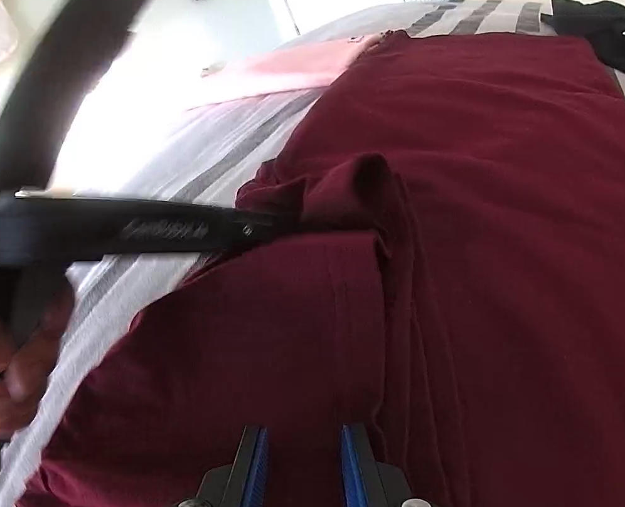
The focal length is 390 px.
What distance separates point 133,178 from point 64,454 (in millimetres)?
346

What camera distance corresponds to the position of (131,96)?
1.645m

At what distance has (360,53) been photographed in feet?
1.433

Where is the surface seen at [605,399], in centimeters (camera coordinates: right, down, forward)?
(9.5, 4.1, 9.2)

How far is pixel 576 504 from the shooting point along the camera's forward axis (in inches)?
2.86

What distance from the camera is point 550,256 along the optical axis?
0.464ft

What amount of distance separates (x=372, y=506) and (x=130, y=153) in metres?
0.550

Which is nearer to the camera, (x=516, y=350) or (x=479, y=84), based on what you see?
(x=516, y=350)

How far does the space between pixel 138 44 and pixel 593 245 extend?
6.766ft

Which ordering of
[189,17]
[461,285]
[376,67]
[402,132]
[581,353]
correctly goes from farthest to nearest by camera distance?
[189,17] → [376,67] → [402,132] → [461,285] → [581,353]

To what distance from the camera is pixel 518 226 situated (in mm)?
159

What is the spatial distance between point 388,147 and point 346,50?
29.9 cm

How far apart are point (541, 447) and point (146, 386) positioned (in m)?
0.142

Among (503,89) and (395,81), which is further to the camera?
(395,81)

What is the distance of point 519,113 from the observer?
240 millimetres

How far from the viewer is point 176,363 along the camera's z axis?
13.9 cm

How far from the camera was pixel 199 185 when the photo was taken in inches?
12.39

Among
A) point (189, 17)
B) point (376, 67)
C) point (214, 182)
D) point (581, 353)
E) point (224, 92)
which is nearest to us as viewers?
point (581, 353)

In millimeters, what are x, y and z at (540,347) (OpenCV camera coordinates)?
(79, 28, 114)

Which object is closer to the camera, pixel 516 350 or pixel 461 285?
pixel 516 350

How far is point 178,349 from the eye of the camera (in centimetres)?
14.2

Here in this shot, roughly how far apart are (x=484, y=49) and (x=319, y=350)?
1.475 ft

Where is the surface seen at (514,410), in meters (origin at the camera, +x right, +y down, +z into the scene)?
(0.064, 0.045, 0.101)
